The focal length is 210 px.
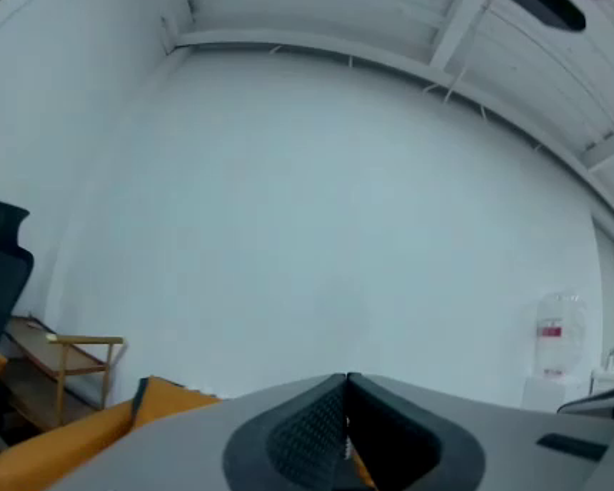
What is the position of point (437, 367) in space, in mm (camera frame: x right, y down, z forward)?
(556, 525, 732)

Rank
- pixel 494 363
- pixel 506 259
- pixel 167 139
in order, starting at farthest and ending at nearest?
1. pixel 167 139
2. pixel 506 259
3. pixel 494 363

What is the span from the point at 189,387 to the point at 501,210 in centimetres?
183.1

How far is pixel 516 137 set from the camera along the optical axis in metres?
1.220

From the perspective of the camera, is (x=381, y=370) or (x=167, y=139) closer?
(x=381, y=370)

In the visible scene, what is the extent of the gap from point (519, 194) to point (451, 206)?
662mm

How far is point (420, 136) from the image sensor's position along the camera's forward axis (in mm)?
1119

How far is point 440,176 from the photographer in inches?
40.68

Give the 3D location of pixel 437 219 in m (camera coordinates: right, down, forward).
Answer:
(0.639, -0.145, 0.950)

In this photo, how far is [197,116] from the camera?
112.6cm

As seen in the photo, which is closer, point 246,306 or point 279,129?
point 246,306

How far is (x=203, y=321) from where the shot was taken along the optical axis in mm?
790

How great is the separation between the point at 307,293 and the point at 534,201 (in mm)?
1671

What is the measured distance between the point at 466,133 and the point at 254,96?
1.374m

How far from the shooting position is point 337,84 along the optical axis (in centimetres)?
123.2

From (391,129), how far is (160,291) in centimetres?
141.8

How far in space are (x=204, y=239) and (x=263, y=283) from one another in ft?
1.052

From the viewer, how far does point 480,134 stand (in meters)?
1.177

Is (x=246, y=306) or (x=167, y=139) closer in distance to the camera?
(x=246, y=306)

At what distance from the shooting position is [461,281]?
85.3cm

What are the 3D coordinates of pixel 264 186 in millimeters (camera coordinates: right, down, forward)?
(-192, -268, 978)

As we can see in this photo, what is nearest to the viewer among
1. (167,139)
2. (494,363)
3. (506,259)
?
(494,363)

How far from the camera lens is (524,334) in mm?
757
